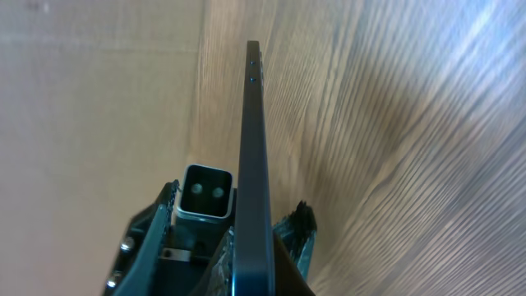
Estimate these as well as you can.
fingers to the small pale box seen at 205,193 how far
5.0 inches
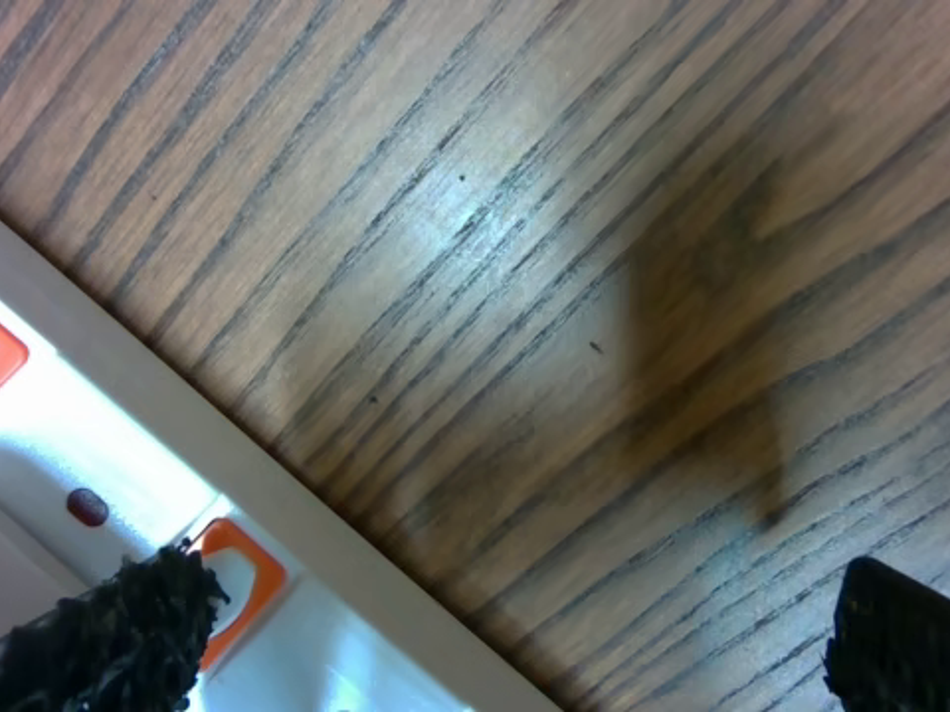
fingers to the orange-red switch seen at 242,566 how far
1.8 inches
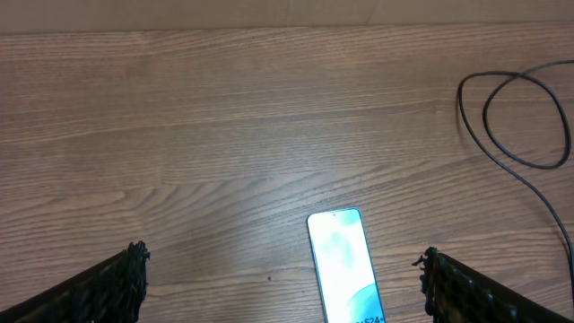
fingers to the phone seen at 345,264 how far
12.4 inches
